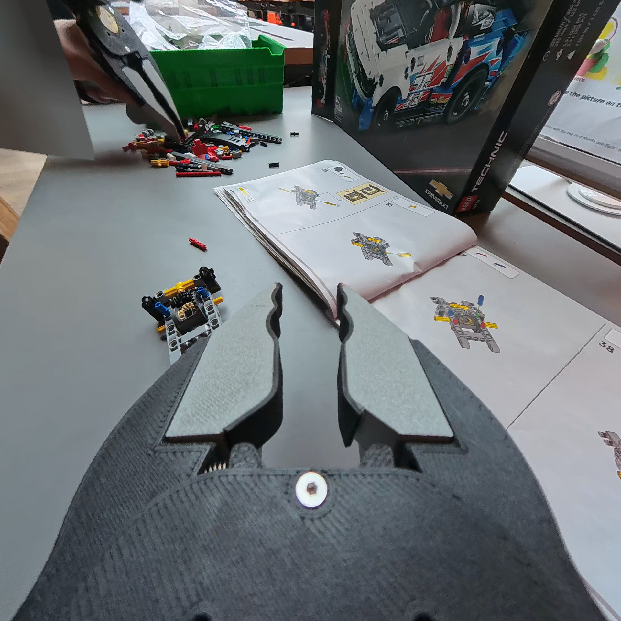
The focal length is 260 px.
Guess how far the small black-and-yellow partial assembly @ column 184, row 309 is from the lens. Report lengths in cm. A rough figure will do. Somewhere near 21 cm.
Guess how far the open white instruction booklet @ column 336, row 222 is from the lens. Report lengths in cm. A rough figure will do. Somewhere near 30 cm.
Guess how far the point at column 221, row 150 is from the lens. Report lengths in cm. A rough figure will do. Somewhere near 41 cm.
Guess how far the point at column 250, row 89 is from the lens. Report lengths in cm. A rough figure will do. Somewhere near 52 cm.
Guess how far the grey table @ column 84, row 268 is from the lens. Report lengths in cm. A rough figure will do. Somewhere near 25 cm.
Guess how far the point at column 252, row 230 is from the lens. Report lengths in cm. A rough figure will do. Somewhere near 30 cm.
